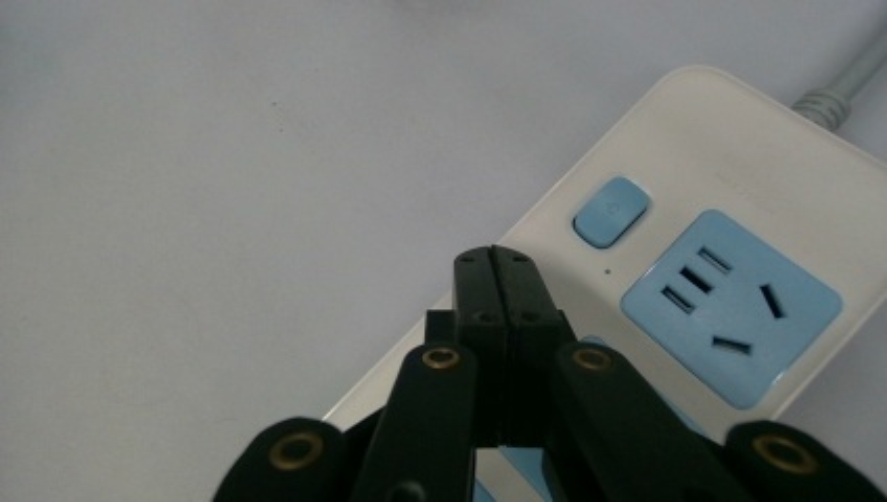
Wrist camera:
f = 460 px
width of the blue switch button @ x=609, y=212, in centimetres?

1 cm

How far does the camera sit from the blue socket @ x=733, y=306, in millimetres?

100 mm

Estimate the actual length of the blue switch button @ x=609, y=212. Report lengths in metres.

0.02 m

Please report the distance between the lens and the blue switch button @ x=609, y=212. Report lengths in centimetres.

11 cm

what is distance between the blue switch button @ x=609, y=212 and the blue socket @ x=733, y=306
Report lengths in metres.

0.03 m

